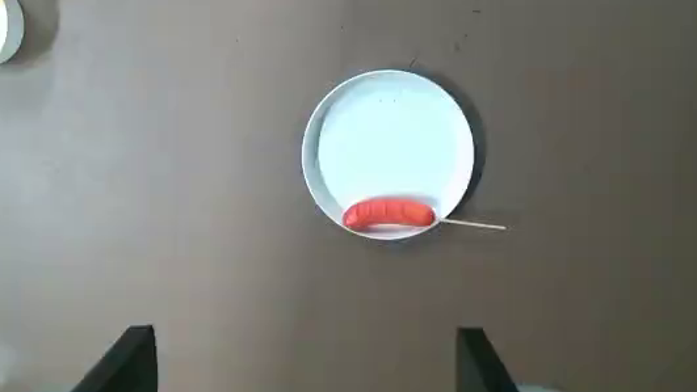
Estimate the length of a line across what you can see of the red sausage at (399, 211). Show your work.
Real span ~ 9.5 cm
Edges: (342, 215), (431, 210)
Span in the image = sqrt((431 - 342)**2 + (215 - 210)**2) = 89 px
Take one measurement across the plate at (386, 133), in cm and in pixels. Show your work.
Real span ~ 18.2 cm
Edges: (303, 151), (473, 144)
Span in the image = sqrt((473 - 303)**2 + (151 - 144)**2) = 170 px
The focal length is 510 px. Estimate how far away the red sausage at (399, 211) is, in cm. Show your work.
Depth = focal length * real span / span in the image = 510 * 9.5 / 89 = 54.4 cm
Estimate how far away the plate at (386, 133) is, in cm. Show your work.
Depth = focal length * real span / span in the image = 510 * 18.2 / 170 = 54.6 cm
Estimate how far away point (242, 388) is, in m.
0.612
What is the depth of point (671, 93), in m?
0.535
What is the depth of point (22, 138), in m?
0.584
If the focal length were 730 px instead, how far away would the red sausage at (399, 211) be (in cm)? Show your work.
Depth = focal length * real span / span in the image = 730 * 9.5 / 89 = 77.9 cm
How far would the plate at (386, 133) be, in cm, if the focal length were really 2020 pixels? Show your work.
Depth = focal length * real span / span in the image = 2020 * 18.2 / 170 = 216.3 cm
